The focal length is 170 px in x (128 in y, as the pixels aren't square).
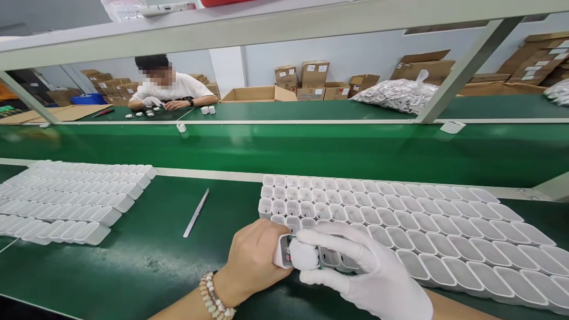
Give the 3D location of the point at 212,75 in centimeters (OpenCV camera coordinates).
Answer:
(-138.4, -217.7, 288.5)

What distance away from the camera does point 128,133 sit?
0.96m

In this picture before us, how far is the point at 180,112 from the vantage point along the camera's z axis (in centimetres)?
102.1

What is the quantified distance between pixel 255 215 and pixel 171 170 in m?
0.31

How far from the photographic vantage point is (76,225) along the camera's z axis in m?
0.29

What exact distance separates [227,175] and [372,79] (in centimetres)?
360.4

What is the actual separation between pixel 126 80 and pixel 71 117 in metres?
3.62

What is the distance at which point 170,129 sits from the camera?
1072 millimetres

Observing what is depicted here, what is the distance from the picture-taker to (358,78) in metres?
3.16

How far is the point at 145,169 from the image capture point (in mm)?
435

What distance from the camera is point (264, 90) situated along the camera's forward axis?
1.41m

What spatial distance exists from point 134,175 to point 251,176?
1.155 feet

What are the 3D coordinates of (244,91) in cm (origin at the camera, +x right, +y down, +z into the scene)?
(-34.7, -81.1, 140.1)

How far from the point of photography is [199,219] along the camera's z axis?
36.8 cm

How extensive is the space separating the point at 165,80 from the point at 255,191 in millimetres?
1032

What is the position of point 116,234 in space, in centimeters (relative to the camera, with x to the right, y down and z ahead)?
(-38.4, 23.1, 32.6)

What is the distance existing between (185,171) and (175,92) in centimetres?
95.0

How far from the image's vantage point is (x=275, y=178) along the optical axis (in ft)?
1.45
